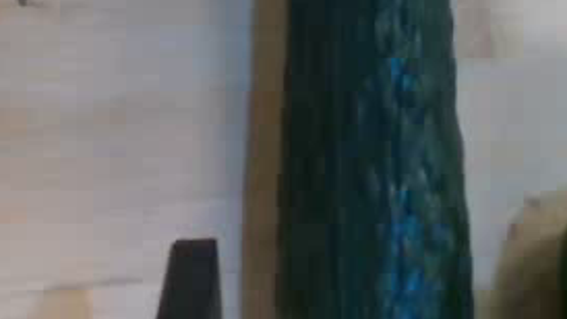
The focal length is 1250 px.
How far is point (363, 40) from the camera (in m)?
0.252
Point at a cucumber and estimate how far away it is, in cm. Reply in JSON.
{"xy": [375, 305], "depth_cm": 23.4}
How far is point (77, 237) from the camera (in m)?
0.263
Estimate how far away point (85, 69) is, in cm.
27.3
